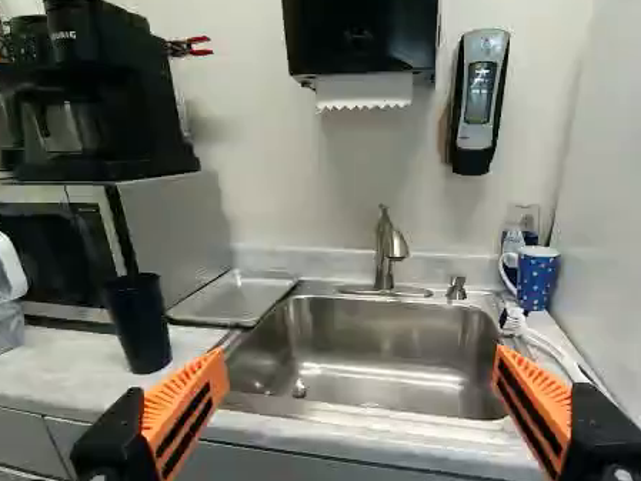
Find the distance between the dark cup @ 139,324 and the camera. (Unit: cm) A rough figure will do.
Depth: 61 cm.
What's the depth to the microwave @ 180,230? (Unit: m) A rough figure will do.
Looks like 0.87 m.
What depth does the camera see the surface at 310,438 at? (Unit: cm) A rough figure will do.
I'd say 46 cm.
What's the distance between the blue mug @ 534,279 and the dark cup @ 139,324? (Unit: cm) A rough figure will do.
It comes to 82 cm.
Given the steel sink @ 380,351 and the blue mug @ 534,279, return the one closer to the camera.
Looks like the blue mug.
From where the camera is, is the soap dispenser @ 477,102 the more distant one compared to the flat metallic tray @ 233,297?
no
